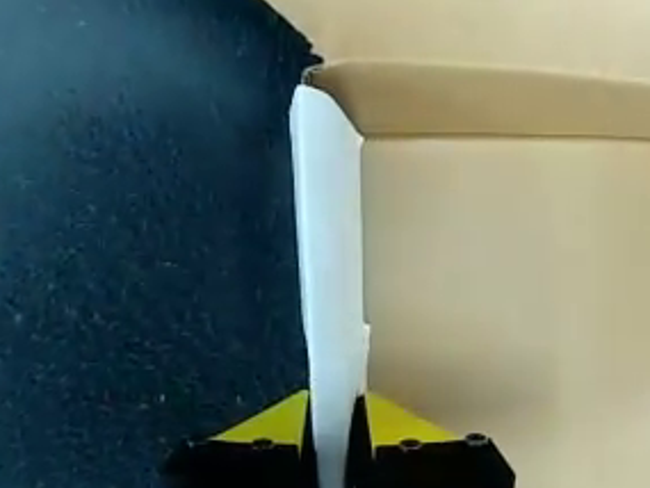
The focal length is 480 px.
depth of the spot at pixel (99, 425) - 0.11 metres.
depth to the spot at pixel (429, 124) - 0.11 metres.
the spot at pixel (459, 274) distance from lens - 0.11 metres.
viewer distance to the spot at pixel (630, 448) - 0.12 metres.
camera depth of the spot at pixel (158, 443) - 0.11 metres.
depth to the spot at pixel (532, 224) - 0.11 metres.
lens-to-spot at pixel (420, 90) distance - 0.09 metres.
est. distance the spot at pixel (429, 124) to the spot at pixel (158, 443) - 0.10 metres.
